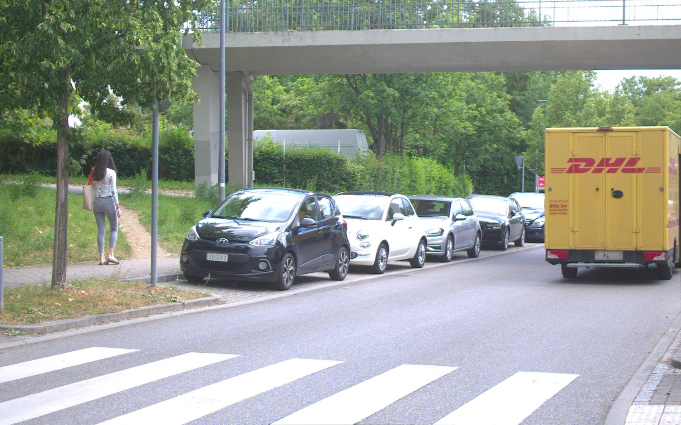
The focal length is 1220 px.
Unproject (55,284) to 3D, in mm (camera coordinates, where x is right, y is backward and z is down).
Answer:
(-3597, -15448, 969)

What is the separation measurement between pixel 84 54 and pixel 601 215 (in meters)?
10.3

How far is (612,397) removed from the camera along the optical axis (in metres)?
8.77

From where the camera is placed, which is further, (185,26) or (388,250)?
(388,250)

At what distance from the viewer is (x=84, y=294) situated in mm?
14238

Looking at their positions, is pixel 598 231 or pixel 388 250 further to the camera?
pixel 388 250

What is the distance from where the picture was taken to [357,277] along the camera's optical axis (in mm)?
20752

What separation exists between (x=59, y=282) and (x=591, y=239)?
9.36m

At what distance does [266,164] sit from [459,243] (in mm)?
9961

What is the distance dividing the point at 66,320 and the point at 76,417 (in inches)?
187

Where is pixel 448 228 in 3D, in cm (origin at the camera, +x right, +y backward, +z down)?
(241, -2658, 45)

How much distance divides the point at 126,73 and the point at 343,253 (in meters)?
6.54

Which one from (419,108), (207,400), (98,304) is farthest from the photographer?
(419,108)

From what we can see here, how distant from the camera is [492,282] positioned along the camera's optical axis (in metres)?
21.0

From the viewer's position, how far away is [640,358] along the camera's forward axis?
1101cm

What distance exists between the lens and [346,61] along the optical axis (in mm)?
31078

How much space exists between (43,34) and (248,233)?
5.00 metres

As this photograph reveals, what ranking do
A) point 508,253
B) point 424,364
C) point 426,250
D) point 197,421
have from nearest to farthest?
1. point 197,421
2. point 424,364
3. point 426,250
4. point 508,253

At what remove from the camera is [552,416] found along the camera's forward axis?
8.05 metres

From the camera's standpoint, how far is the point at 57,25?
45.8ft

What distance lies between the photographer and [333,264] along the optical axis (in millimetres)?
19471

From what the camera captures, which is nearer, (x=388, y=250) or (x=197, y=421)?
(x=197, y=421)

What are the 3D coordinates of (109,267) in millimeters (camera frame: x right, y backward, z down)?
(-3579, -19044, 922)
